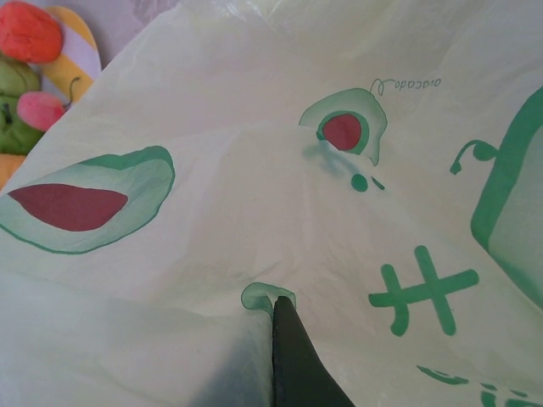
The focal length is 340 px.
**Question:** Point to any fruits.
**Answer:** (30, 30)

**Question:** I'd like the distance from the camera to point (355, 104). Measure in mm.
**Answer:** 239

